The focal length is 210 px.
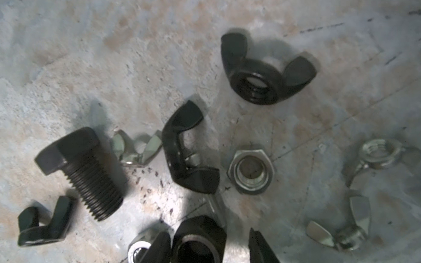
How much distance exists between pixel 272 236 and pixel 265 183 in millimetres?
25

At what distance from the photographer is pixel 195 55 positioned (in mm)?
97

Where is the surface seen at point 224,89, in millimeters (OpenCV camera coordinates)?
(6, -18, 97)

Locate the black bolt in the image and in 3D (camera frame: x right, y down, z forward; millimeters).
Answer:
[84, 171], at (-59, 17, 97)

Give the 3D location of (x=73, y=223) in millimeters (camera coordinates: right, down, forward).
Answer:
(-78, 49, 119)

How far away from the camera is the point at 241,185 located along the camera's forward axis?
98 mm

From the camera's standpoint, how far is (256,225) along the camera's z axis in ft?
0.34

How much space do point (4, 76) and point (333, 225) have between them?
18.4cm

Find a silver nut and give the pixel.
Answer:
(137, 250)

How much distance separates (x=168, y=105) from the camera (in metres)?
0.10

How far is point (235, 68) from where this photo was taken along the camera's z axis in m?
0.09

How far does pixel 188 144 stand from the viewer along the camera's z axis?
0.10 m

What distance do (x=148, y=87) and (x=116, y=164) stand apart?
0.04 m

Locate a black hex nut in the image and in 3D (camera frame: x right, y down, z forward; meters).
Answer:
[198, 252], at (-0.006, 0.053, 0.102)

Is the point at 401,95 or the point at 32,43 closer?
the point at 401,95

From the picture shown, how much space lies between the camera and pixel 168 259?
0.303 ft

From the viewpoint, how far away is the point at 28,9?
107 millimetres

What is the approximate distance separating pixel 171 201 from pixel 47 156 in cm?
5.9
